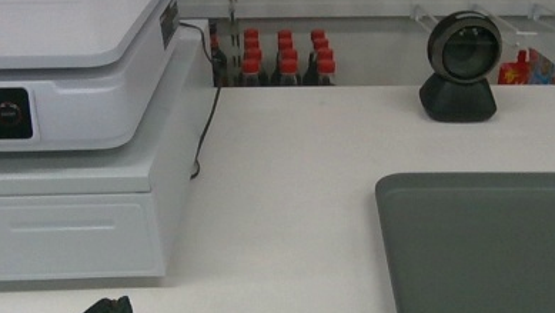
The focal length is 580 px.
Q: My fingers vs the tray: how far apart, left to right?
A: 162 millimeters to the right
Q: Where along the depth axis is the tray, counting from the camera?
A: 495 millimeters
